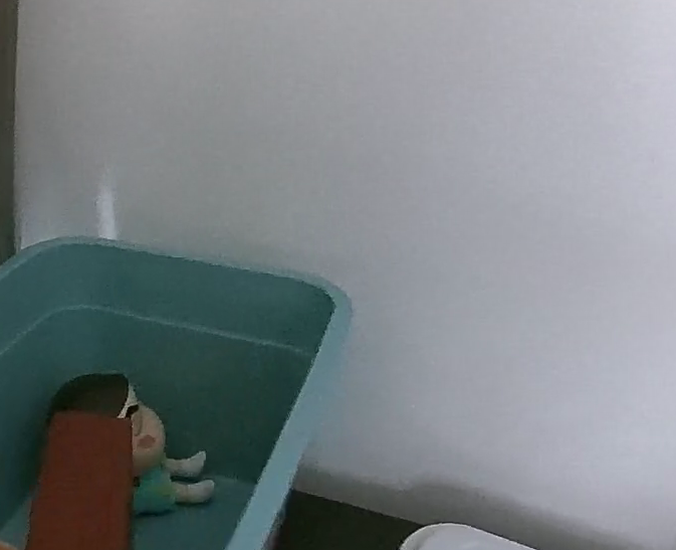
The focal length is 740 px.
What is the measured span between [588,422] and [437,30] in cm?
25.0

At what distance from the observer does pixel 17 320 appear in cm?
40.2

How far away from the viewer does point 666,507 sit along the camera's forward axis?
17.82 inches

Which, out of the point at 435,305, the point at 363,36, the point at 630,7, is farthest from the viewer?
the point at 435,305

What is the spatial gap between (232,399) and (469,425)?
0.15 m

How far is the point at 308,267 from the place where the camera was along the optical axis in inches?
18.24

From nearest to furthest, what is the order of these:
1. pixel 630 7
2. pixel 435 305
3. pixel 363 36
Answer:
pixel 630 7, pixel 363 36, pixel 435 305

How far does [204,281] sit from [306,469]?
16.7 centimetres

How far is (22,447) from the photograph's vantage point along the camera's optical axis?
16.26 inches

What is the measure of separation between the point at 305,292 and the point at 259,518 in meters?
0.18

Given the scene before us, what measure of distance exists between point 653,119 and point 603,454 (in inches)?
8.34

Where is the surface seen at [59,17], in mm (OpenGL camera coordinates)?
(-167, 171, -435)

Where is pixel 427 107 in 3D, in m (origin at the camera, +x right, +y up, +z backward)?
(0.052, 0.094, -0.408)

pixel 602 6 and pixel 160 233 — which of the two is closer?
pixel 602 6

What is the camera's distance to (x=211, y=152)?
0.45 m

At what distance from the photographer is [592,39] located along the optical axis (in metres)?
0.37

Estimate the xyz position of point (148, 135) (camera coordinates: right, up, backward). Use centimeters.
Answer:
(-11.6, 9.0, -45.4)

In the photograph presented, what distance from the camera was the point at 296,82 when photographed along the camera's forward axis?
42.1 centimetres

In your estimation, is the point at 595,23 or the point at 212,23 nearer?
the point at 595,23

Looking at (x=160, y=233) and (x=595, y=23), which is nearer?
(x=595, y=23)

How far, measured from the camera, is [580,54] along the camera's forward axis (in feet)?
1.23

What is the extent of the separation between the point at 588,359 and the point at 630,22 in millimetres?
198

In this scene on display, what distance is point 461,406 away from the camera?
471mm
